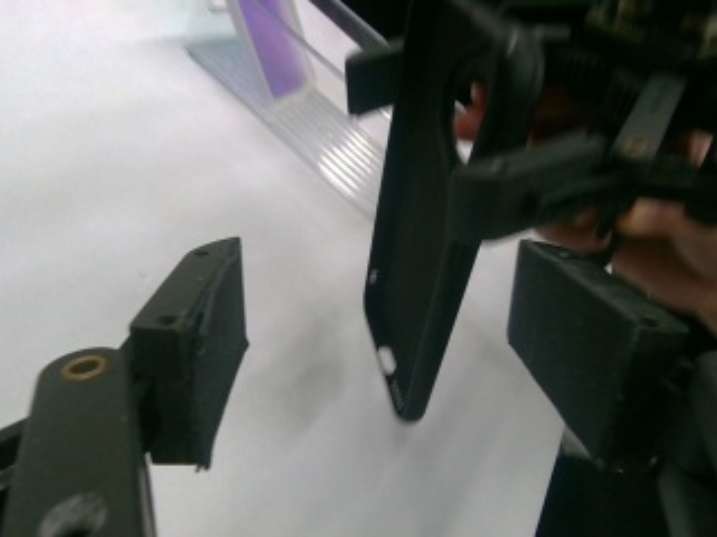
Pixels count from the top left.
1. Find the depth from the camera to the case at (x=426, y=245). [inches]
Close to 7.6 inches.
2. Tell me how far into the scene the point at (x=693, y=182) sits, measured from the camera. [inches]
5.2 inches from the camera.
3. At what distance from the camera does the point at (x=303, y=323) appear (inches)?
Somewhere near 11.1 inches.
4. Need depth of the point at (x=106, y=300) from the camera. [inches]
Estimated at 9.0 inches.
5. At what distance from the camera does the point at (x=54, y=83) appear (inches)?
Looks like 11.5 inches.
